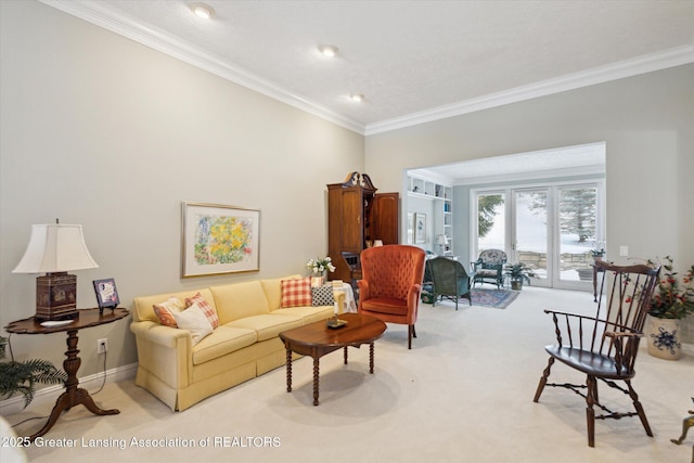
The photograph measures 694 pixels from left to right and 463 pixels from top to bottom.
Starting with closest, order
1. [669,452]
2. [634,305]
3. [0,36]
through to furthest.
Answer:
[669,452], [0,36], [634,305]

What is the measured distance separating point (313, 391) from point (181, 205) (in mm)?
2301

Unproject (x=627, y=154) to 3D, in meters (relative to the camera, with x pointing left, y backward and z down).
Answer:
(-3.29, -3.91, -0.90)

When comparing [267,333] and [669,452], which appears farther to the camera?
[267,333]

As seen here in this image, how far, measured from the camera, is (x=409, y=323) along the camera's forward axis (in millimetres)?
3832

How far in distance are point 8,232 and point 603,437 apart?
4.42 metres

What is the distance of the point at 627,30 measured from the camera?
3256mm

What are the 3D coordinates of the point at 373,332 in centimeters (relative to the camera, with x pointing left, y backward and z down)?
(-23, -282, 86)

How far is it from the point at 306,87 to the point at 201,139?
164cm

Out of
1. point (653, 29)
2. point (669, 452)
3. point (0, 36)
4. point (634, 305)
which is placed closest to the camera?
point (669, 452)

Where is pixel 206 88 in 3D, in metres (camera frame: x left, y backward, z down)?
(1.56, -3.71, -1.59)

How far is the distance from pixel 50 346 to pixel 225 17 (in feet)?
10.4

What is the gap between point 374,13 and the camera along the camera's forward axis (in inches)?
118

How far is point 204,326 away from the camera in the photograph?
9.45 feet

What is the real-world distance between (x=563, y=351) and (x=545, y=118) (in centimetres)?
329

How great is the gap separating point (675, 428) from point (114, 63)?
5252mm

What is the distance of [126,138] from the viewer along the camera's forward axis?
3094 mm

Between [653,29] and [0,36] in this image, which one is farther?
[653,29]

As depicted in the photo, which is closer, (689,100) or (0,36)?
(0,36)

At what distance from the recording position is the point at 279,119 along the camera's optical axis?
454 cm

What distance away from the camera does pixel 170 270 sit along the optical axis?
11.1ft

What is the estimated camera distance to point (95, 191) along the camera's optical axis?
2.92 metres

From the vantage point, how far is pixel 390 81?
4332mm
